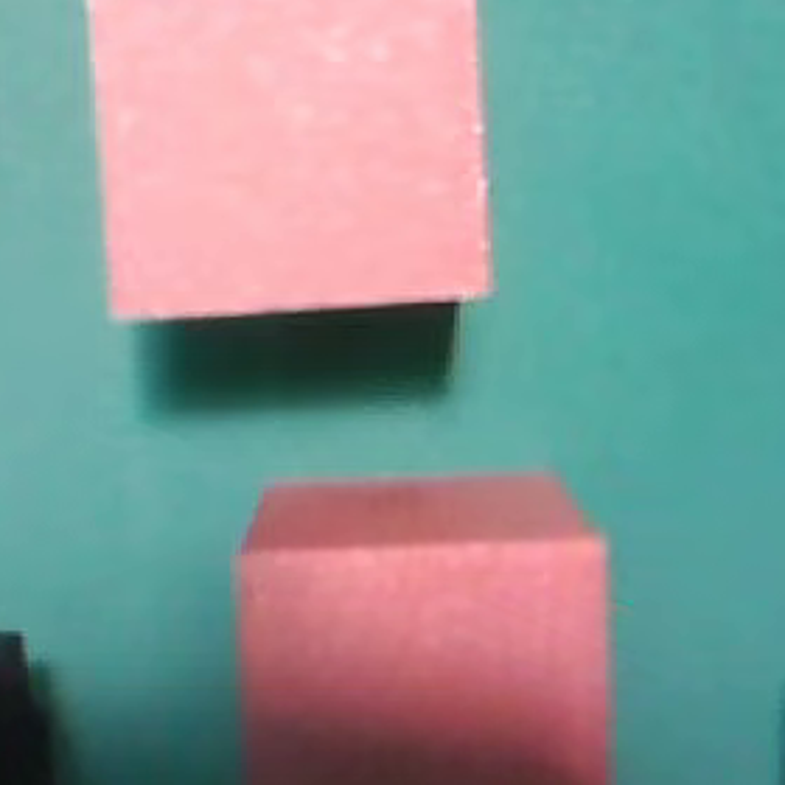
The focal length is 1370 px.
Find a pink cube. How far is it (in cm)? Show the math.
Location: (427, 615)
Edge pixels: (246, 703), (607, 690)
Apparent size = √((607 − 246)² + (703 − 690)²) = 361 px
Actual size ≈ 2.9 cm
Depth = focal length × actual size / apparent size = 1370 × 2.9 / 361 = 11.0 cm
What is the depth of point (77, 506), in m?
0.14
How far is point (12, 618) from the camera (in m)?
0.14
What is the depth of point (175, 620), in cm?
13.9
